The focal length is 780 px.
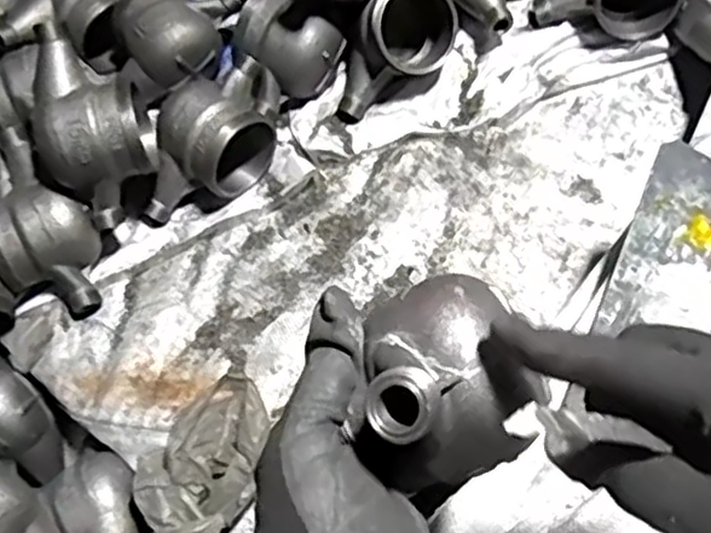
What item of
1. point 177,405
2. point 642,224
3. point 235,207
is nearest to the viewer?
point 642,224

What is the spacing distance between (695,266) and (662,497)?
1.018ft

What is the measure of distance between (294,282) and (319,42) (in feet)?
0.69

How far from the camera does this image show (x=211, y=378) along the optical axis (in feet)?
2.13

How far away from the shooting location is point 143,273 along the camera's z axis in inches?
27.35

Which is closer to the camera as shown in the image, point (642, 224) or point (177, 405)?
point (642, 224)

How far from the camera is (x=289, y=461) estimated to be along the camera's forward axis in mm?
273

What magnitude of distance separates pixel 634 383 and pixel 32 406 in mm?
571

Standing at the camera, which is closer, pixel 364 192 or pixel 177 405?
pixel 177 405

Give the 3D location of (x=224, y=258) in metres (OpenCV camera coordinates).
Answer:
(-0.115, -0.007, 0.695)

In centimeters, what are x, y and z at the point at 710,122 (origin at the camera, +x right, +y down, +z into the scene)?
(30.2, -12.2, 65.6)

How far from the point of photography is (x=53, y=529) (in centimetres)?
58.8

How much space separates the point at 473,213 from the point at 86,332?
0.35 metres

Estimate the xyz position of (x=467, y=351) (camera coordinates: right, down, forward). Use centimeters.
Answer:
(4.2, 3.2, 29.0)

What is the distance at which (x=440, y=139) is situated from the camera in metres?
0.73

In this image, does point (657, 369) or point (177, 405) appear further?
point (177, 405)

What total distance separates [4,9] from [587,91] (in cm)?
54.8

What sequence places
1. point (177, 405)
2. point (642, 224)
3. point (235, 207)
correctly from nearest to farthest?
1. point (642, 224)
2. point (177, 405)
3. point (235, 207)

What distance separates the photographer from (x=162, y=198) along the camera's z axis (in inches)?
27.32

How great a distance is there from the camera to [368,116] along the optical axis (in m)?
0.74

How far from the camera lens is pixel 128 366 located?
25.88 inches

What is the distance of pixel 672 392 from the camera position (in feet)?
0.79

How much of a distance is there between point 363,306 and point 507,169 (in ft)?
0.61
